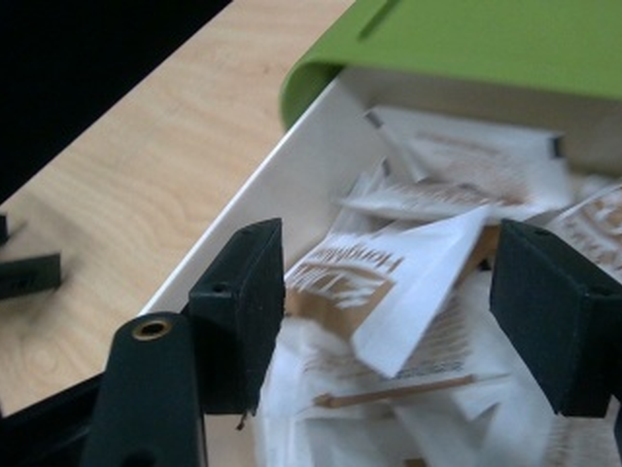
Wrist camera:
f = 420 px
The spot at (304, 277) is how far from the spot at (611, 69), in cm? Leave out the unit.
8.8
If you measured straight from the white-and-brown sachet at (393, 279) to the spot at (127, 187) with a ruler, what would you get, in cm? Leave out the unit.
29.6
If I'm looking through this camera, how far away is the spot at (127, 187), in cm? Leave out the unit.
34.8
